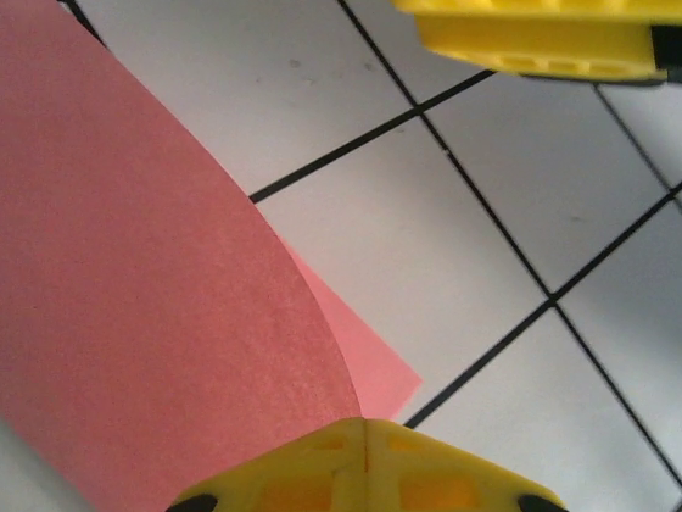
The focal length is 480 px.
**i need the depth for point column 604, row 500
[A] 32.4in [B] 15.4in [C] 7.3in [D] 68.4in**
C

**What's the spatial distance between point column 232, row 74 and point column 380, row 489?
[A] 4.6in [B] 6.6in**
B

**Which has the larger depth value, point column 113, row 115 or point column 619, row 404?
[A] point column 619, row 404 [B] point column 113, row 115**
A

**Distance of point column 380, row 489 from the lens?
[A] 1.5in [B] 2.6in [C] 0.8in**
B

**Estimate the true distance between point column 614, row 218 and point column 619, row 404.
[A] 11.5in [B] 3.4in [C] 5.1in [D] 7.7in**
B

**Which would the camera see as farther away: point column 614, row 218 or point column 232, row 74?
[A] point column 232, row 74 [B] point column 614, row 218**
B

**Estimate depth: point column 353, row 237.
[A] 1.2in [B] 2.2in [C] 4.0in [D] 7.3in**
D

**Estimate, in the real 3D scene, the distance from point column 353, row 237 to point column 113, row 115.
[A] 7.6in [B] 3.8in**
B

